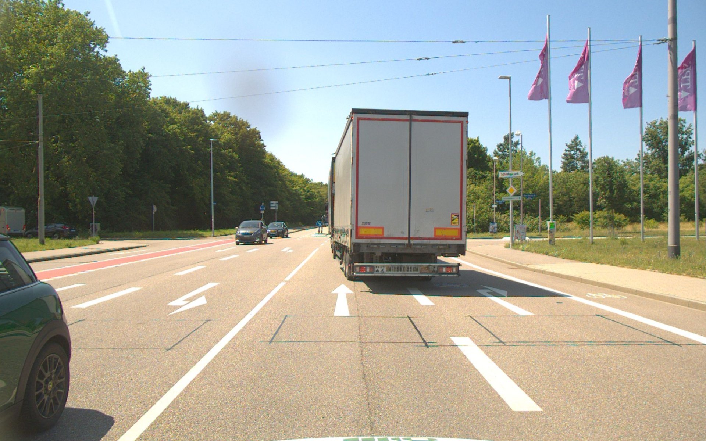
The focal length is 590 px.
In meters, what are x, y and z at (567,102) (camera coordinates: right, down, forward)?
(12.45, -6.51, 35.39)

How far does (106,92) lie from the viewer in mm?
56491

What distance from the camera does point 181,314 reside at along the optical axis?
9.33 metres

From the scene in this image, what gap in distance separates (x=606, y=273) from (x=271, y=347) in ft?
40.2

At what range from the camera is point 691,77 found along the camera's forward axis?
122ft

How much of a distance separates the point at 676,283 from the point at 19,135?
53875 millimetres

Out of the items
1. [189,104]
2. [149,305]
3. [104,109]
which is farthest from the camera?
[189,104]

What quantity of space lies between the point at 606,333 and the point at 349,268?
324 inches

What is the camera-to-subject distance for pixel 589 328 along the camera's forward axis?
27.6 ft

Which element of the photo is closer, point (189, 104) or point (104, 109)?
point (104, 109)

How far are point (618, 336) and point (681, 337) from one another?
2.58 ft

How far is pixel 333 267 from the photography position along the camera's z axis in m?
19.3

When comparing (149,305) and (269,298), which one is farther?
(269,298)

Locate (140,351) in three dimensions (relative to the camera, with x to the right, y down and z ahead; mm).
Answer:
(-2492, 1469, 6775)

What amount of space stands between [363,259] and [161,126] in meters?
59.4

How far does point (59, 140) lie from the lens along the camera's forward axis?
6379cm

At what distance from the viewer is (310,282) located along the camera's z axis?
48.4ft

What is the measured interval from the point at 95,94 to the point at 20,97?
5990mm

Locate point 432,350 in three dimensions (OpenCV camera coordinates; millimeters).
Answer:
(867, 1488, 6967)

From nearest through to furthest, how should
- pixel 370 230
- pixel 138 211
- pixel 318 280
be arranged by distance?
pixel 370 230
pixel 318 280
pixel 138 211

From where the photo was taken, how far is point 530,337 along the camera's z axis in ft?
25.6

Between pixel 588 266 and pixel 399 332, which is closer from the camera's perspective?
pixel 399 332

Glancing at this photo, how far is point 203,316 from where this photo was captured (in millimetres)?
9297
